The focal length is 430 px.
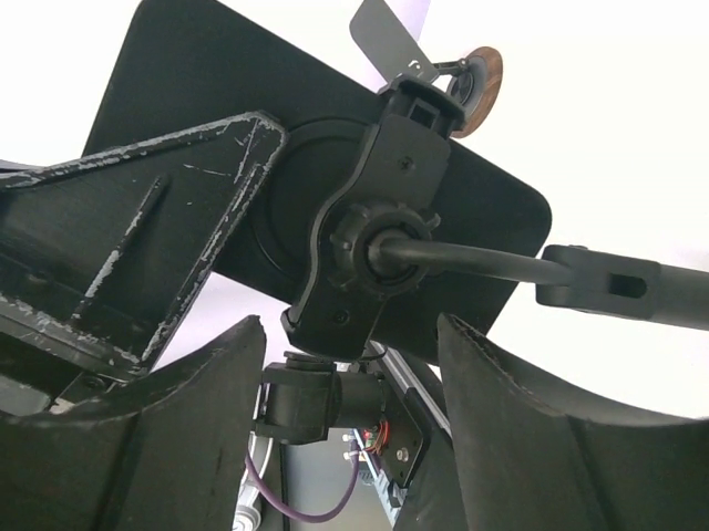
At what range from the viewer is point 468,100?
1.439ft

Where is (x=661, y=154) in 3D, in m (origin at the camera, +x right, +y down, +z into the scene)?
(0.184, -0.071, 0.257)

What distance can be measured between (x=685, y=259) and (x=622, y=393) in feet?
0.279

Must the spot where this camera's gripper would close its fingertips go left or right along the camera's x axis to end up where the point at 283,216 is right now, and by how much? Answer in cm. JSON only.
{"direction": "left", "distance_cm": 2.2}

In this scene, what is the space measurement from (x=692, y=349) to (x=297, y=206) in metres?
0.224

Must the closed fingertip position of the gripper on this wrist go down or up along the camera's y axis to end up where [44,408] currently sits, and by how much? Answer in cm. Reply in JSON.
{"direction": "down", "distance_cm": 1.9}

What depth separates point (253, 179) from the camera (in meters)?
0.125

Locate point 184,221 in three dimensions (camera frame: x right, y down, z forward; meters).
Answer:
(-0.049, -0.014, 0.124)

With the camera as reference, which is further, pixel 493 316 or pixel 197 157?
pixel 493 316

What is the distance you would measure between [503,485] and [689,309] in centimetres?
7.8

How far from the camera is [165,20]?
0.385 ft

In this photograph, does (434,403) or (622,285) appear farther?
(434,403)

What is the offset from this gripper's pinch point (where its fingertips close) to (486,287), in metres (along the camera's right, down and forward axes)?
(0.047, -0.012, 0.002)

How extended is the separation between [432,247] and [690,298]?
74 mm

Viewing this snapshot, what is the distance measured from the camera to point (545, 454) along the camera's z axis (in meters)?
0.065

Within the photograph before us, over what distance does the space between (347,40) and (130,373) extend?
637 millimetres

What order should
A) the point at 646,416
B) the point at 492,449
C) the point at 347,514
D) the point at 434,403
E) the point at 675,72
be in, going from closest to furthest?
the point at 646,416 < the point at 492,449 < the point at 675,72 < the point at 434,403 < the point at 347,514

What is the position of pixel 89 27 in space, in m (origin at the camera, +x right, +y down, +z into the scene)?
(-0.334, -0.307, 0.537)

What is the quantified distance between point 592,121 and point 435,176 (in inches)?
9.65

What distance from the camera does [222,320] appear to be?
2.459 ft

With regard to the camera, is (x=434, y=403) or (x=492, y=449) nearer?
(x=492, y=449)

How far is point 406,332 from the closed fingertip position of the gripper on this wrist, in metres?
0.019

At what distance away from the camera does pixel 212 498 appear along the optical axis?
96 mm

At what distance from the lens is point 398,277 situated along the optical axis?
119 millimetres

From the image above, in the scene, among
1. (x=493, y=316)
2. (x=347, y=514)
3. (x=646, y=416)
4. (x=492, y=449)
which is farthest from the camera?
(x=347, y=514)

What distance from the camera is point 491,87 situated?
1.358 ft

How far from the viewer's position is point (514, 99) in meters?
0.391
